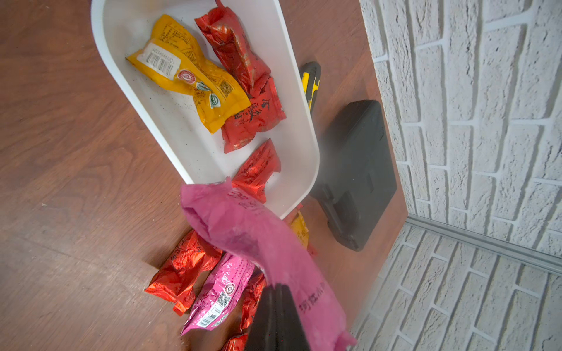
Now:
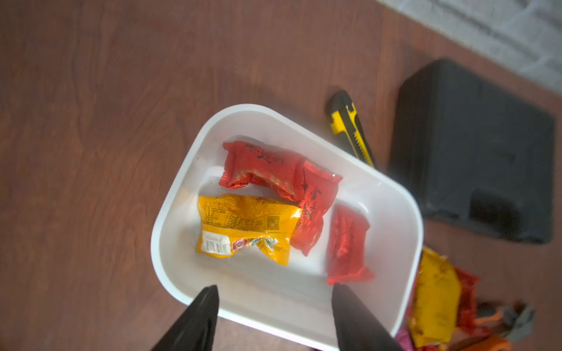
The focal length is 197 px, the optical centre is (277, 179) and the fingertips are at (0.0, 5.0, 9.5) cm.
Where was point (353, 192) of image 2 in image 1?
[284, 138]
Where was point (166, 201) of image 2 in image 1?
out of view
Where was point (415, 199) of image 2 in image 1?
[320, 165]
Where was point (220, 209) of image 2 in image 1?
[184, 38]
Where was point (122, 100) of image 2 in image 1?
out of view
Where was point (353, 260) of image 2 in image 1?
[257, 180]
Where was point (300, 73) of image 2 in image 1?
[301, 22]
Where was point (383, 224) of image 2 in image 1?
[289, 173]
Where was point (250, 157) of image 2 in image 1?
[237, 26]
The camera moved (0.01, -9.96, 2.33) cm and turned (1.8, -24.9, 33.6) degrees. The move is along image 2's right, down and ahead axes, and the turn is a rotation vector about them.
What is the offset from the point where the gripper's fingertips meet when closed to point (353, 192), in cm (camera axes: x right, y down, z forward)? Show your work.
In image 1: (284, 138)
Lens distortion: small
Corrected for the turn = (284, 138) rotated by (-1.8, 24.9, -33.6) degrees = (345, 118)
Parallax in y = 118 - 192 = -74 px
Pixels from centre = 118 - 179 = -61 px
Depth = (focal length * move down - pixels from centre * move ahead) / parallax = (197 * (-9.96) - (-61) * 2.33) / (-74) = (-1962.12 - (-142.13)) / (-74) = -1819.99 / (-74) = 24.6 cm
Right of the camera ~ 9.6 cm
Down from the camera ~ 1.4 cm
Offset = (right, down, depth) - fingertips = (9.6, 1.4, 24.6) - (0.0, 5.0, 9.5) = (9.6, -3.6, 15.1) cm
Between the fingers? no
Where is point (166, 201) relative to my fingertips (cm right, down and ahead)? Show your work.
In image 1: out of view, so can't triangulate
Depth by eye ~ 15.3 cm
Right of the camera = (x - centre x) * depth / focal length = (166 - 277) * 15.3 / 197 = -8.6 cm
Down from the camera = (y - centre y) * depth / focal length = (201 - 179) * 15.3 / 197 = 1.7 cm
Offset = (right, down, depth) - fingertips = (-8.6, 1.7, 15.3) - (0.0, 5.0, 9.5) = (-8.6, -3.3, 5.8) cm
Between the fingers? no
